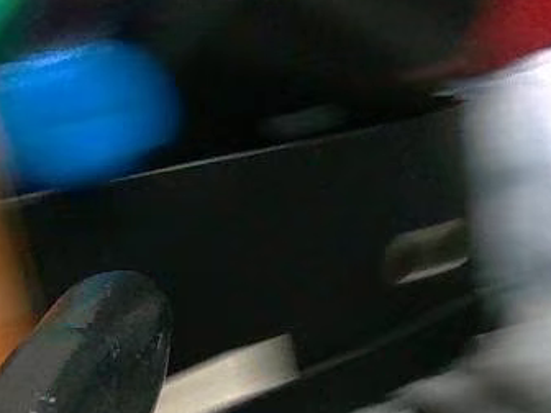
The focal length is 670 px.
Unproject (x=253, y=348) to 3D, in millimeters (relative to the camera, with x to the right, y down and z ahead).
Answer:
(-8, 52, 240)

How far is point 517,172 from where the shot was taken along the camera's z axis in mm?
360

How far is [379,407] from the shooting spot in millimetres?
278

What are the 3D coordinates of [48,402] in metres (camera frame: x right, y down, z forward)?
(-0.021, 0.019, 0.063)

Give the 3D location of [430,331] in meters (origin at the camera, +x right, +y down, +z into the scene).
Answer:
(0.069, 0.056, 0.289)

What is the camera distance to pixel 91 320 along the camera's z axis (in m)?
0.078

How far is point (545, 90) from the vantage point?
388 millimetres

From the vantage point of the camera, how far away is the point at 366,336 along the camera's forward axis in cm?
27.0

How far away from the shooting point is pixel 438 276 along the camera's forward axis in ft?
0.953

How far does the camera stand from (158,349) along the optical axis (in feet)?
0.308

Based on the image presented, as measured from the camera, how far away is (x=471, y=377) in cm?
30.0

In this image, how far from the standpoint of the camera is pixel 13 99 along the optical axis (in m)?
0.174
